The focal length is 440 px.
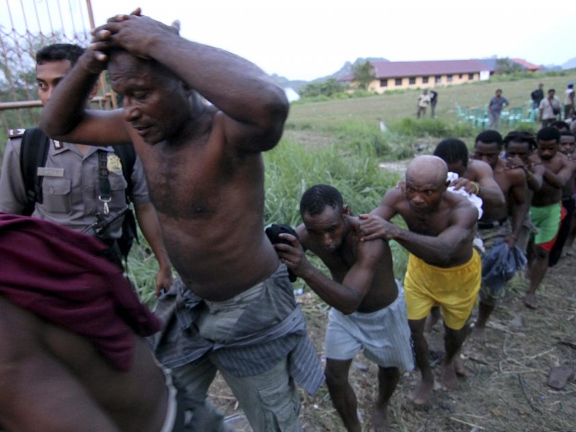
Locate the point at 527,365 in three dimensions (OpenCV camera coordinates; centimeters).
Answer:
(173, 108, 327)

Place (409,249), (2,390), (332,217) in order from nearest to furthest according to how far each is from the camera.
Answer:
(2,390) < (332,217) < (409,249)

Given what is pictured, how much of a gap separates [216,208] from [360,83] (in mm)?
64017

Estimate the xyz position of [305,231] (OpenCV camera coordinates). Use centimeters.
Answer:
(9, 8, 240)

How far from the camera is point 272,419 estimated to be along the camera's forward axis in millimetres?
1812

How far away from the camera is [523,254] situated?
3544 mm

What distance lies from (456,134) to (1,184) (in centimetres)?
1346

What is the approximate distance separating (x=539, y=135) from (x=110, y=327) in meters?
4.66

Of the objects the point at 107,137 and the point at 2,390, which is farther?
the point at 107,137

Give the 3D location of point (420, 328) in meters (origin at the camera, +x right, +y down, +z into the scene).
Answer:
(0.85, 0.73, 2.91)

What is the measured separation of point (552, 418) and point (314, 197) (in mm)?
2051

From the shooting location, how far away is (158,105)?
4.45ft

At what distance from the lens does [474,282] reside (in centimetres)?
293

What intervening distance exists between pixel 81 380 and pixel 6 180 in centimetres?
170

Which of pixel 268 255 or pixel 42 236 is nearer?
pixel 42 236

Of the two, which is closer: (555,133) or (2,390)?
(2,390)

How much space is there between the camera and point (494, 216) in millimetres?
3452

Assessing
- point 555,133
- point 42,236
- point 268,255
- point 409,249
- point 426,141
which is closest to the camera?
point 42,236

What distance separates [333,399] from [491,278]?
1645 millimetres

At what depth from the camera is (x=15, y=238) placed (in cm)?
77

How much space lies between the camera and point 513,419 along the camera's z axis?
2.75 meters

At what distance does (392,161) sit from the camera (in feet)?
31.4

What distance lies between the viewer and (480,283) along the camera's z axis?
120 inches
